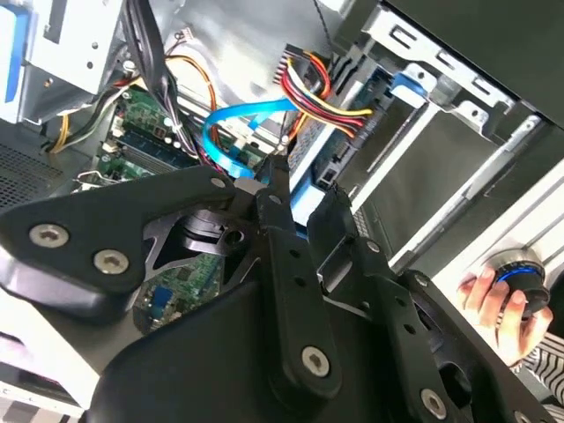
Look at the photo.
distance from the point at (169, 112) to the point at (385, 131)? Measure in inches. No need to be exact. Tell me briefly. -> The distance is about 6 inches.
distance from the point at (204, 211) to the point at (207, 15)? Measure in inches. No need to be exact. Tell me briefly. -> The distance is about 10 inches.
distance from the point at (134, 129) to the point at (182, 54)? Measure in inches. No need to be exact. Tell me briefly. -> The distance is about 3 inches.
Verify: the point at (169, 112) has smaller depth from the camera than the point at (134, 129). Yes or no? -> yes
Estimate depth: the point at (385, 131). Measure in inches. No need to be exact. Tell me briefly. -> That's 8 inches.
Compared with the point at (204, 211), is the point at (207, 15) farther from the camera? Yes or no? -> yes
